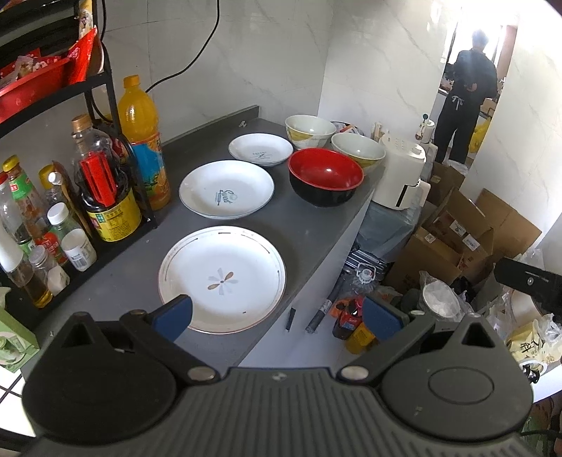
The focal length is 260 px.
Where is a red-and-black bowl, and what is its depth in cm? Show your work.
Pixel: (326, 176)
Opposite edges: (288, 160), (355, 193)
Apparent size = √((355 − 288)² + (193 − 160)²) = 75 px
Actual size ≈ 15.8 cm
Depth = focal length × actual size ÷ apparent size = 260 × 15.8 ÷ 75 = 54.8 cm
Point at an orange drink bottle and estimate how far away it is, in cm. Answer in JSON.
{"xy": [142, 141], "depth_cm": 39.7}
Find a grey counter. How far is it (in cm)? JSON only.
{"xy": [309, 232], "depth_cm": 50.6}
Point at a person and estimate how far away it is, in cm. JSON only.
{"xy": [464, 102], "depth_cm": 146.2}
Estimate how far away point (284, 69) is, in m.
0.88
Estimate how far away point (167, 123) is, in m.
0.60
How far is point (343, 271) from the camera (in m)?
1.14
